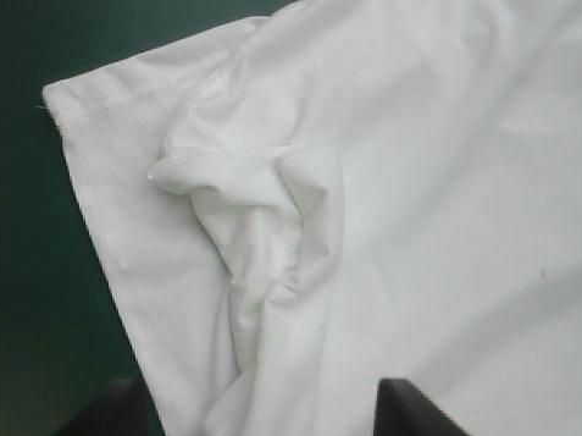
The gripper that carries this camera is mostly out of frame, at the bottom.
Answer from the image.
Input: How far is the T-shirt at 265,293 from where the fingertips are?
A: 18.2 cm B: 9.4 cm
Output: A
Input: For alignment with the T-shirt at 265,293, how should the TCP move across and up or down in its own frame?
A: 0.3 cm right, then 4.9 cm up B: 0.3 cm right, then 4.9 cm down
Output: B
